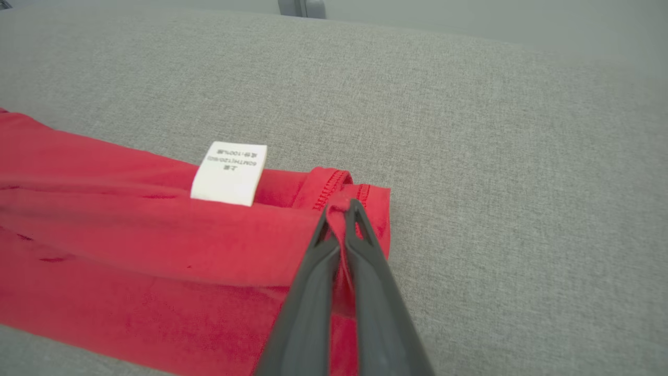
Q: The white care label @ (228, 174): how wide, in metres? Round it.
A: 0.03 metres
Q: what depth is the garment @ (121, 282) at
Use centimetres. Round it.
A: 15 centimetres
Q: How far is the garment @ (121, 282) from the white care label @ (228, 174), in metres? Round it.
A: 0.11 metres
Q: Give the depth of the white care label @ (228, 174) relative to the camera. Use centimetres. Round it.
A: 12 centimetres
